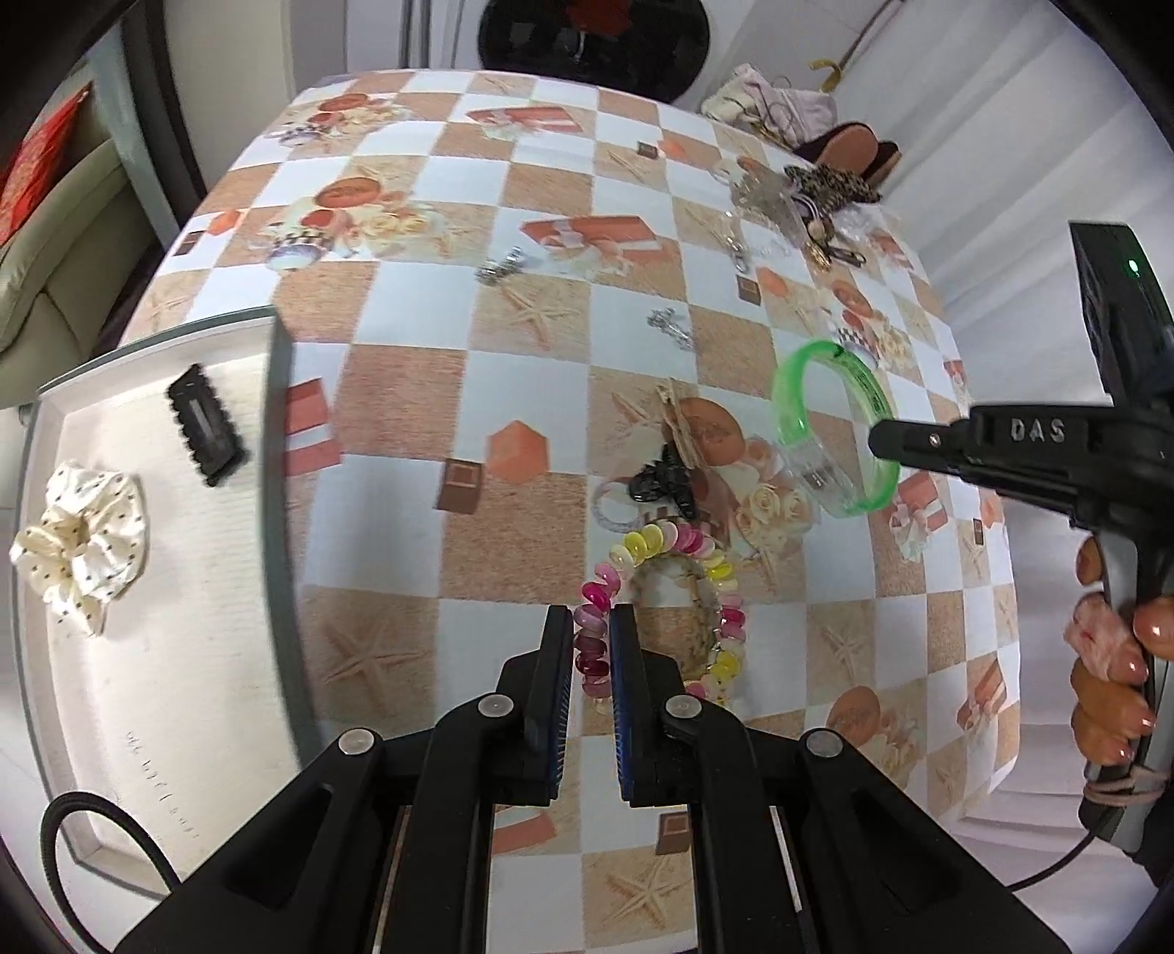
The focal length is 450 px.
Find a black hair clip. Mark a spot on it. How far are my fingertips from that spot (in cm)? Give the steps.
Where the fingertips would meet: pixel (591, 619), depth ≈ 13.1 cm
Black hair clip: pixel (666, 478), depth ≈ 21.7 cm
Ahead = object depth − fingertip depth = 21.7 − 13.1 = 8.6 cm
Right of the fingertips ≈ 3.6 cm
Down from the fingertips ≈ -4.6 cm
Total distance = √(ahead² + right² + down²) = √(8.6² + 3.6² + (-4.6)²) = 10.4 cm
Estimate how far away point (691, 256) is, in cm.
29.1
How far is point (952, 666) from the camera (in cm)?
26.4
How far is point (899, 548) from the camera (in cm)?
27.2
